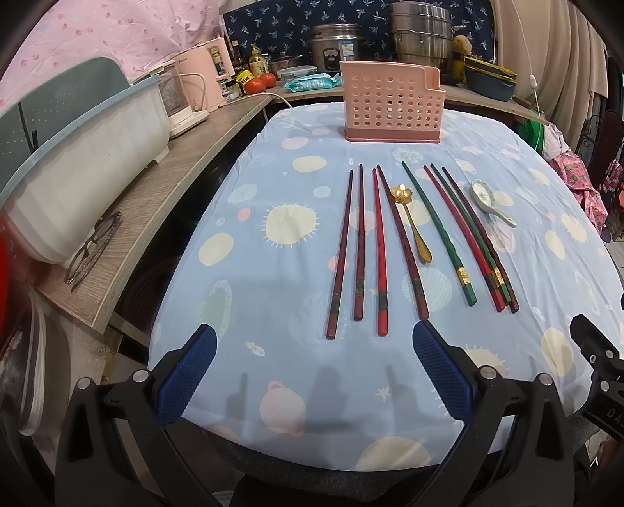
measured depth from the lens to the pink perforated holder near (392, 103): 32.9 centimetres
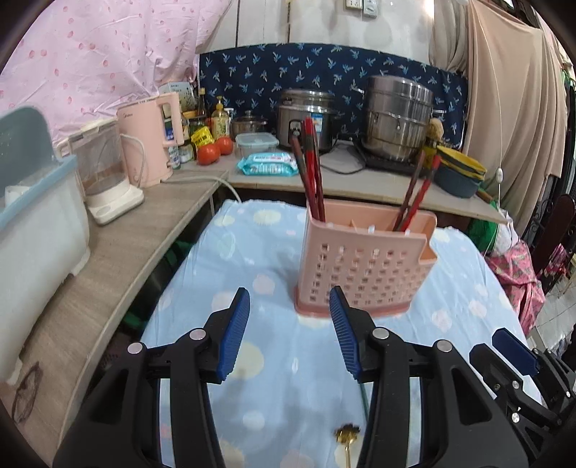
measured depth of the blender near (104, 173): 35.6 centimetres
